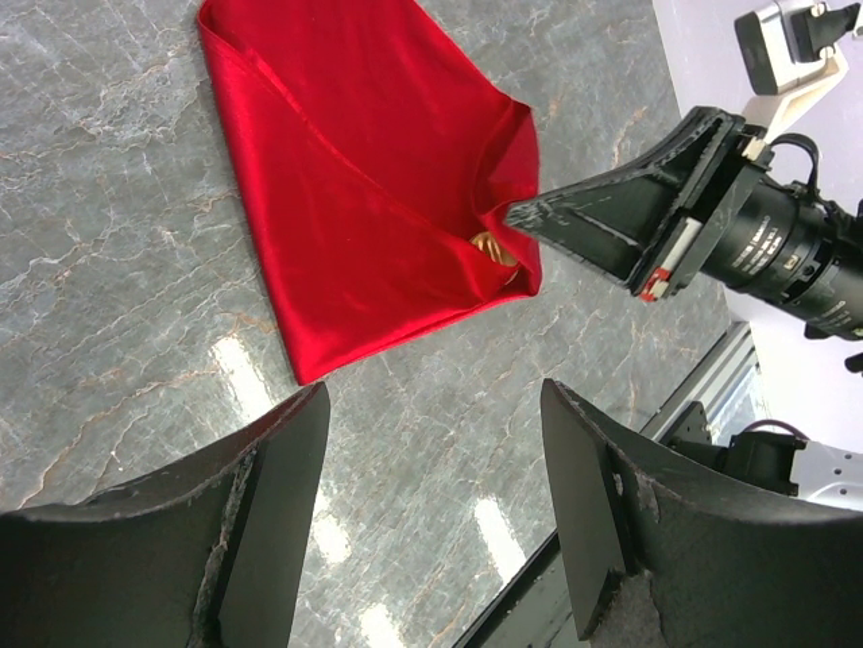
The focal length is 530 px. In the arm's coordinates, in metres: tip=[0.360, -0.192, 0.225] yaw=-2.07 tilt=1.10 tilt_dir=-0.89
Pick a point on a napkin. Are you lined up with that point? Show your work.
Napkin: pixel (351, 176)
Going straight down, the gripper lands at: (222, 383)
Error right in the image ≈ 0.082 m
Error up in the image ≈ 0.146 m
Image right, in the arm's axes = (cos(yaw), sin(yaw)) = (cos(-2.07), sin(-2.07)) = (-0.479, -0.878)
Image up, in the arm's axes = (-sin(yaw), cos(yaw)) = (0.878, -0.479)
Move = error right × image right + error up × image up = 0.082 × (-0.479, -0.878) + 0.146 × (0.878, -0.479) = (0.089, -0.142) m
New position = tip + move = (0.360, -0.192) + (0.089, -0.142) = (0.449, -0.334) m
Length of the move = √(0.089² + (-0.142)²) = 0.168 m
Lined up (within 0.02 m)? 0.168 ≥ 0.02, so no
